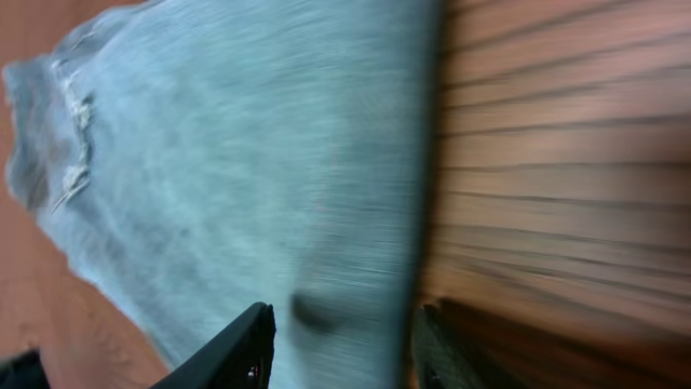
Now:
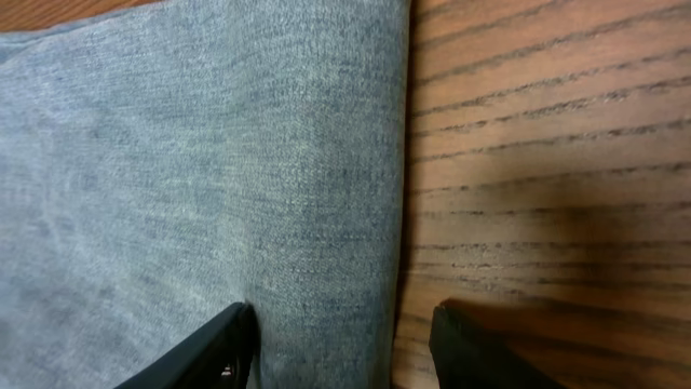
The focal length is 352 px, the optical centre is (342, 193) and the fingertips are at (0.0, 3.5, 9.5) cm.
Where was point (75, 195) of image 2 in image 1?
[165, 149]
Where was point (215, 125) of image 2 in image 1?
[262, 94]
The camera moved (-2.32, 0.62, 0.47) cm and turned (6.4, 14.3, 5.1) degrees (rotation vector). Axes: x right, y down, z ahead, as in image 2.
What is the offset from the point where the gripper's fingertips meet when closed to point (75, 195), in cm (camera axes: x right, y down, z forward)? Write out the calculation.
Same point in image 1: (165, 149)
Lens distortion: small
Corrected for the turn = (165, 149) rotated by (-6.4, -14.3, -5.1) degrees = (36, 207)
Disparity in x = 36 - 75 = -39 px
Pixels from centre = 36 - 342 = -306 px
Depth = (focal length * move right - pixels from centre * move ahead) / disparity = (352 * (-2.32) - (-306) * 0.47) / (-39) = (-816.64 - (-143.82)) / (-39) = -672.82 / (-39) = 17.3 cm
Right of the camera ≈ -13.3 cm
Down from the camera ≈ 0.1 cm
Offset = (right, down, depth) - fingertips = (-13.3, 0.1, 17.3) - (0.0, 3.5, 9.5) = (-13.3, -3.4, 7.8) cm
Between the fingers? no
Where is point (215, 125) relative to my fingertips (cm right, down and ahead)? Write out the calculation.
Same point in image 1: (262, 94)
Lens distortion: small
Corrected for the turn = (262, 94) rotated by (-6.4, -14.3, -5.1) degrees = (158, 140)
Disparity in x = 158 - 215 = -57 px
Pixels from centre = 158 - 342 = -184 px
Depth = (focal length * move right - pixels from centre * move ahead) / disparity = (352 * (-2.32) - (-184) * 0.47) / (-57) = (-816.64 - (-86.48)) / (-57) = -730.16 / (-57) = 12.8 cm
Right of the camera = (x - centre x) * depth / focal length = (215 - 342) * 12.8 / 352 = -4.6 cm
Down from the camera = (y - centre y) * depth / focal length = (125 - 193) * 12.8 / 352 = -2.5 cm
Offset = (right, down, depth) - fingertips = (-4.6, -2.5, 12.8) - (0.0, 3.5, 9.5) = (-4.6, -6.0, 3.3) cm
Between the fingers? no
